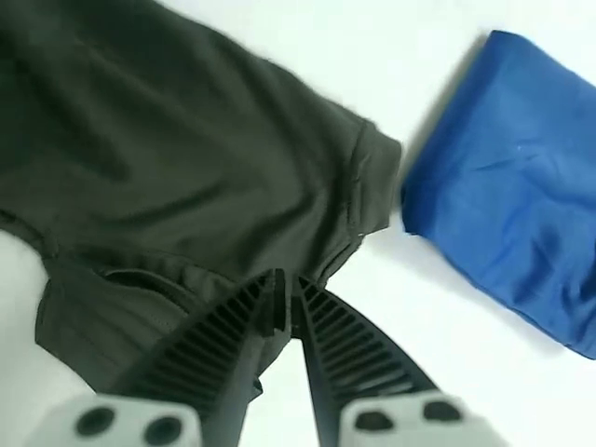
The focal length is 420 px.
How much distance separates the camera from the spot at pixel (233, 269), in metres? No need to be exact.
0.23m.
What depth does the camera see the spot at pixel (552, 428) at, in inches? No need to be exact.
10in.
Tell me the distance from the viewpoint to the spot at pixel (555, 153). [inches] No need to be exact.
9in.
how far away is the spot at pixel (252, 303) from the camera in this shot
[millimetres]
116mm.
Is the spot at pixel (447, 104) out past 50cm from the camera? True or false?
False.
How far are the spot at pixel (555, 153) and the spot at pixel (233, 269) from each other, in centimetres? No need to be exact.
19cm.
